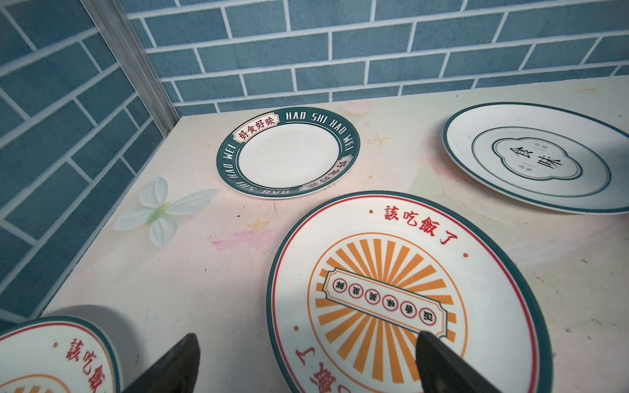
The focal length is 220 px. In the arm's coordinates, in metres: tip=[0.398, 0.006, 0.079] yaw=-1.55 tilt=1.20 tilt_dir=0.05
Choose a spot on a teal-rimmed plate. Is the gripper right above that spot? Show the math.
Teal-rimmed plate: at (385, 268)
Where the gripper would land: (312, 370)
Gap right in the image ~ 0.062 m
Gap up in the image ~ 0.067 m
Image right, in the arm's axes = (cos(yaw), sin(yaw)) = (cos(-1.55), sin(-1.55)) = (0.021, -1.000)
Image up, in the arm's axes = (-sin(yaw), cos(yaw)) = (1.000, 0.021)
Move = gap right * image right + gap up * image up = 0.062 * (0.021, -1.000) + 0.067 * (1.000, 0.021) = (0.068, -0.061) m
New position = tip + move = (0.398, 0.006) + (0.068, -0.061) = (0.466, -0.055) m
Distance to move = sqrt(0.068**2 + (-0.061)**2) = 0.091 m
Lined up (within 0.02 m)? 0.091 >= 0.02, so no
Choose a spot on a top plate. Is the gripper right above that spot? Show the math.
Top plate: at (289, 152)
Where the gripper would land: (312, 370)
Gap right in the image ~ -0.025 m
Gap up in the image ~ 0.234 m
Image right, in the arm's axes = (cos(yaw), sin(yaw)) = (cos(-1.55), sin(-1.55)) = (0.021, -1.000)
Image up, in the arm's axes = (-sin(yaw), cos(yaw)) = (1.000, 0.021)
Move = gap right * image right + gap up * image up = -0.025 * (0.021, -1.000) + 0.234 * (1.000, 0.021) = (0.233, 0.030) m
New position = tip + move = (0.398, 0.006) + (0.233, 0.030) = (0.631, 0.036) m
Distance to move = sqrt(0.233**2 + 0.030**2) = 0.235 m
Lined up (within 0.02 m)? 0.235 >= 0.02, so no
